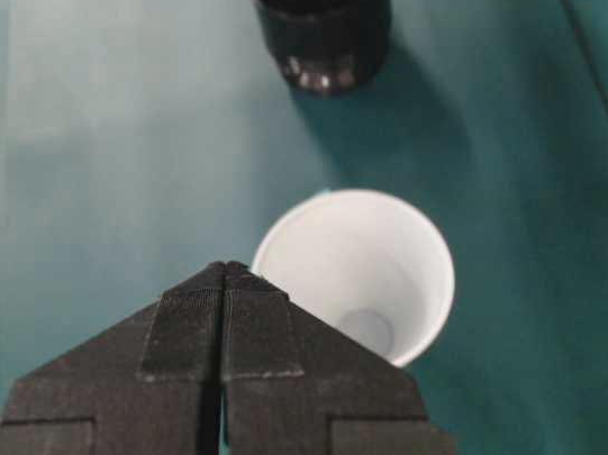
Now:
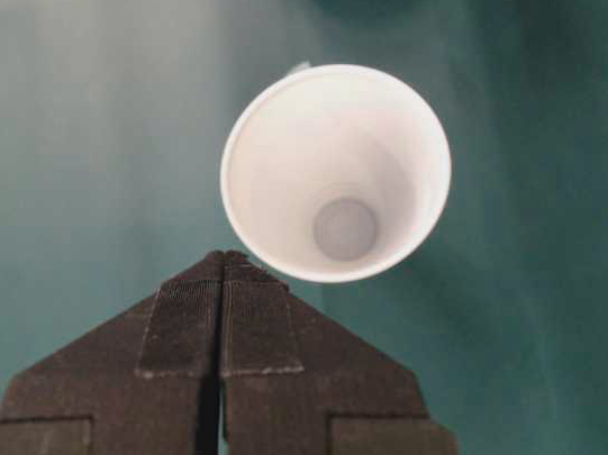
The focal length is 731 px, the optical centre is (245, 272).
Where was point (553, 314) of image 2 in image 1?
[555, 397]
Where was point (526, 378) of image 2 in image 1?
out of view
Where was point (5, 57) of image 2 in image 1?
[59, 178]
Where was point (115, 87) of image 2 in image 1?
[154, 201]
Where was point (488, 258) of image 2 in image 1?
[491, 347]
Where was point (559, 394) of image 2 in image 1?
out of view
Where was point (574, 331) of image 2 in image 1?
[576, 414]
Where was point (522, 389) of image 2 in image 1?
out of view
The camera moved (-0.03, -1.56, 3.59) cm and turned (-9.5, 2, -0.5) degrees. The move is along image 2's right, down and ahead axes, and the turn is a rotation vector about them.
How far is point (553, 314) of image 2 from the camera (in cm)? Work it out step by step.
Match in image 1: (555, 397)
Lens distortion: small
Corrected for the turn = (555, 397) rotated by (9.5, -2, 0.5) degrees = (521, 276)
Disparity in y = 276 - 314 = -38 px
Pixels from centre = 276 - 272 = 4 px
Depth = (focal length × move down - pixels from centre × move ahead) / disparity = (731 × (-1.56) - 4 × 3.59) / (-38) = (-1140.36 - 14.36) / (-38) = -1154.72 / (-38) = 30.4 cm
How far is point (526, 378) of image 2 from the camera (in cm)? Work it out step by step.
Match in image 1: out of view, so can't triangulate
Estimated depth ≈ 30.5 cm
